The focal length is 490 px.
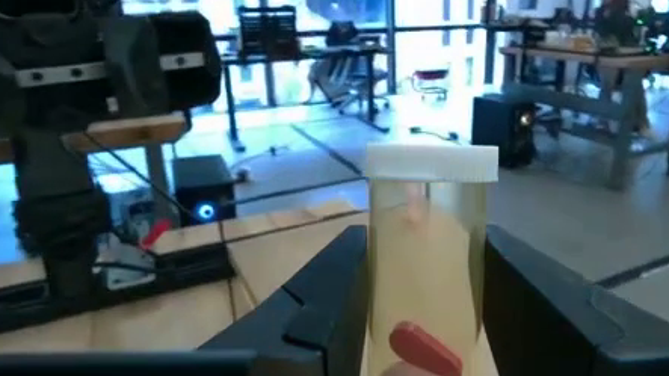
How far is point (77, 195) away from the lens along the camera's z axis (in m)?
0.55

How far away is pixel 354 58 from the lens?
15.716 feet

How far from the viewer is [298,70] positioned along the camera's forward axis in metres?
4.80

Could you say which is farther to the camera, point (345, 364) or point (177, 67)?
point (177, 67)

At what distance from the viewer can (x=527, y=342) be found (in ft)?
0.25

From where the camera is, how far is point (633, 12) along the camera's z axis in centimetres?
308.1

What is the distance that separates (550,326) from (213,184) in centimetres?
198.6

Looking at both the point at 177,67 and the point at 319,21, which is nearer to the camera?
the point at 177,67

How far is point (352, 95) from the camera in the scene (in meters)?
4.94

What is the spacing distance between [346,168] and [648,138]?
205.2 centimetres

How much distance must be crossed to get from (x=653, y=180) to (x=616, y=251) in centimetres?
112.2

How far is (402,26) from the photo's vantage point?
4.69 metres

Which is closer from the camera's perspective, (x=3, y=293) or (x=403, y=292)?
(x=403, y=292)

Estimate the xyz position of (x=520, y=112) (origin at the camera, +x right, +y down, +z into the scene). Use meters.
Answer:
(1.308, -0.531, 3.291)

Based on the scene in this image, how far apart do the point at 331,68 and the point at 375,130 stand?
0.97 meters

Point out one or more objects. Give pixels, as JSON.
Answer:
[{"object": "clear white-capped vial", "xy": [423, 307]}]

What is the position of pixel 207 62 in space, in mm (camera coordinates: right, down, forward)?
(-83, -84, 331)

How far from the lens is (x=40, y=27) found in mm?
299
